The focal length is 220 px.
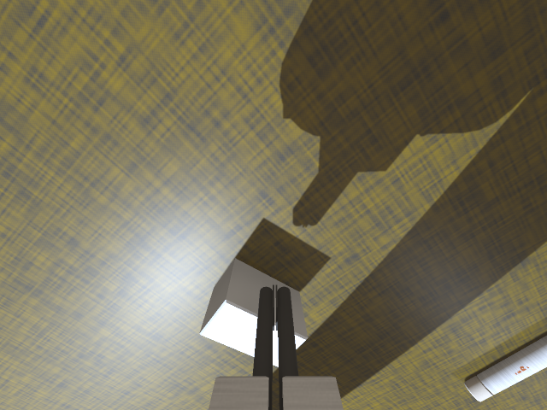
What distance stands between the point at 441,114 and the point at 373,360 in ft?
0.691

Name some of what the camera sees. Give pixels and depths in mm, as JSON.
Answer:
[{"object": "marker", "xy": [509, 371], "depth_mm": 196}, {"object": "block", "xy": [241, 310], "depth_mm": 122}]

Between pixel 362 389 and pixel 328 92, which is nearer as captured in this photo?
pixel 328 92

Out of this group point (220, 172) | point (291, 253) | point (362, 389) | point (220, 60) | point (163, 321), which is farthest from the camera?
point (362, 389)

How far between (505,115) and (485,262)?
0.345 feet

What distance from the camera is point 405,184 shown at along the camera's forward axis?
0.139m

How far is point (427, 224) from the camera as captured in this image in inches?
5.93

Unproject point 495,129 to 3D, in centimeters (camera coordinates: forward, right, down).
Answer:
(12.8, 12.9, -4.4)

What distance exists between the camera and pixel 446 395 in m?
0.226

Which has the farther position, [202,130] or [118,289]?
[118,289]

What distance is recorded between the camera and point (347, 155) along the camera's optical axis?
0.432ft

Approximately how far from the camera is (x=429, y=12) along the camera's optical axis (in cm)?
10.7

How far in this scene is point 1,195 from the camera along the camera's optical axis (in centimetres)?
13.5

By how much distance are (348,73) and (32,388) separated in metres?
0.367

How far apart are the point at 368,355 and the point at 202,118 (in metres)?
0.237

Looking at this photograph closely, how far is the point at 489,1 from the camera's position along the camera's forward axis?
10.6 centimetres

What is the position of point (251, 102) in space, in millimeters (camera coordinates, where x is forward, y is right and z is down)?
(119, -12, -56)

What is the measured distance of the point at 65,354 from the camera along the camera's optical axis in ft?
0.617
